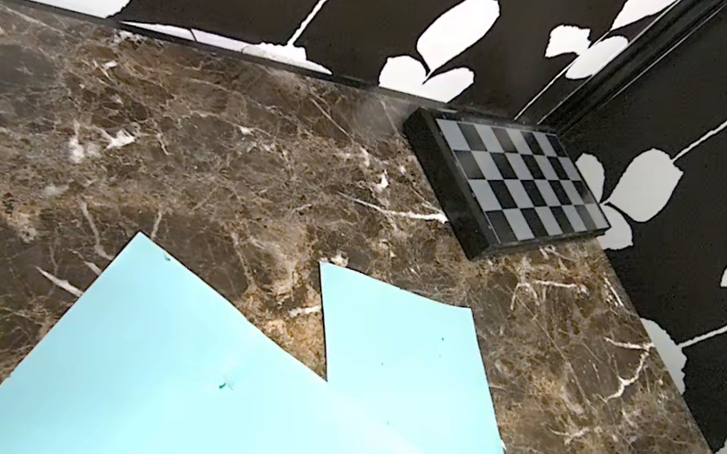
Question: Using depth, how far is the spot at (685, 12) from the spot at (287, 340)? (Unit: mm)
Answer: 667 mm

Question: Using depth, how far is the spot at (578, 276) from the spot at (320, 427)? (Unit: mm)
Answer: 425 mm

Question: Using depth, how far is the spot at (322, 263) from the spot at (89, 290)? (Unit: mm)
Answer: 157 mm

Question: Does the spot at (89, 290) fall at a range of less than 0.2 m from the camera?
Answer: no

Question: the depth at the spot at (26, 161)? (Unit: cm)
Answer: 31.2 cm

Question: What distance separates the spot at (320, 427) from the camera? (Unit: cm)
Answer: 33.3 cm

